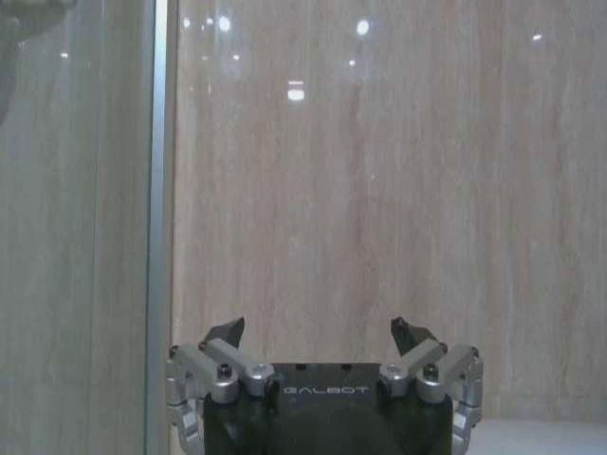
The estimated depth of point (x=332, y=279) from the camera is 60.0 cm.
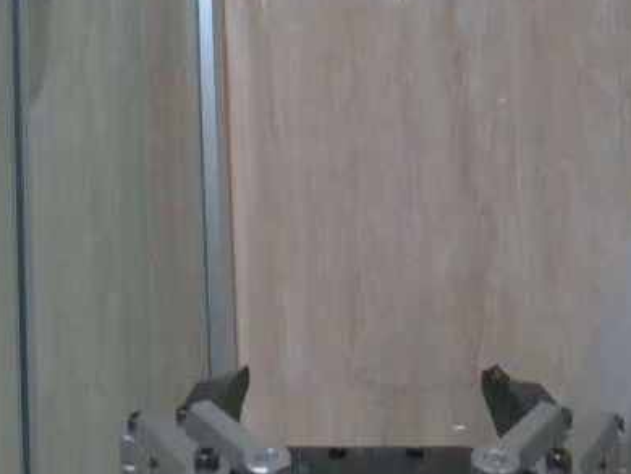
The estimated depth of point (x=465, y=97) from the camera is 75.9 cm.
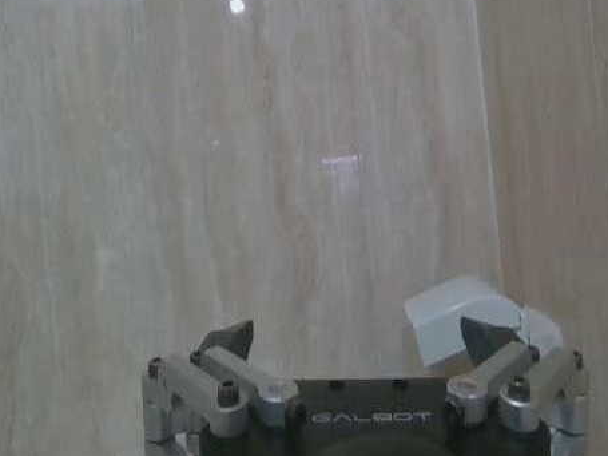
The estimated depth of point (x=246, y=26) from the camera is 60.7 cm.
